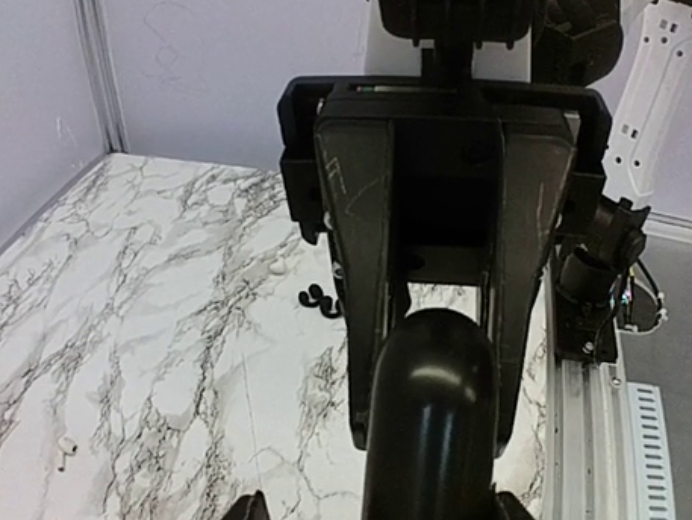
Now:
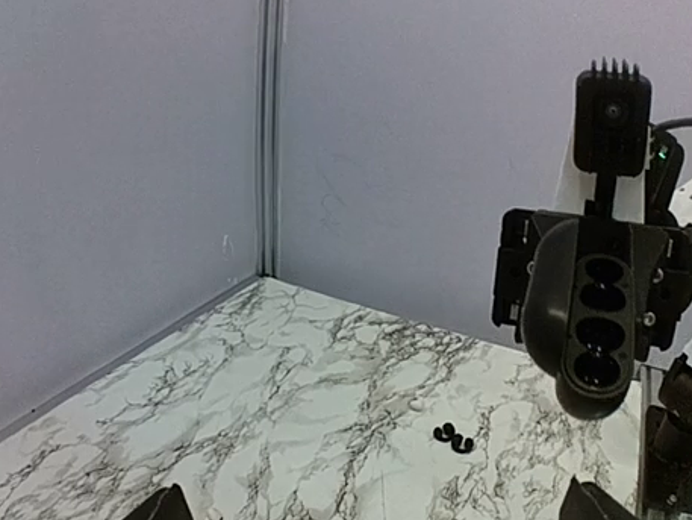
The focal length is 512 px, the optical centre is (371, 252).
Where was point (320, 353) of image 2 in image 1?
[169, 227]
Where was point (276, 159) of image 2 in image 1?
[102, 22]
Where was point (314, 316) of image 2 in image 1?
[162, 185]
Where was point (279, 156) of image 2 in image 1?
[104, 18]
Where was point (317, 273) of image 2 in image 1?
[167, 137]
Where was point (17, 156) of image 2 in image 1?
out of view
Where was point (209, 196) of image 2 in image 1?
[30, 79]
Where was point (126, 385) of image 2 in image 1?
out of view
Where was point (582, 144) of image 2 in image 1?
moved
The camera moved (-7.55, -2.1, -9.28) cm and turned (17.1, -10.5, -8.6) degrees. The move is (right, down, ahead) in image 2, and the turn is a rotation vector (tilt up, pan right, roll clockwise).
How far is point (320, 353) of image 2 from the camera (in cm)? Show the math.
Same point in image 1: (169, 227)
Lens distortion: too large to triangulate
Depth ~ 75.0 cm
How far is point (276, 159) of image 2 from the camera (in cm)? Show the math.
Same point in image 1: (102, 22)
Lens distortion: too large to triangulate
Depth ~ 95.2 cm
